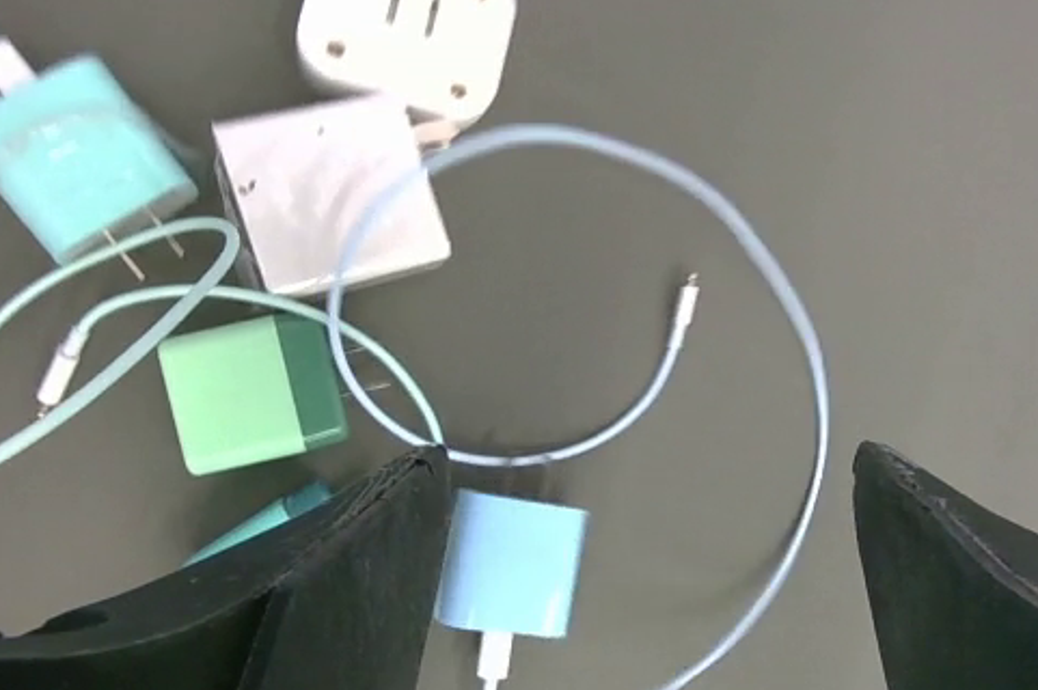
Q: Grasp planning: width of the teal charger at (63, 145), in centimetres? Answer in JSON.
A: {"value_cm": 4.1}
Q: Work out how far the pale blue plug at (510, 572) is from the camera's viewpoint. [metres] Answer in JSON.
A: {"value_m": 0.268}
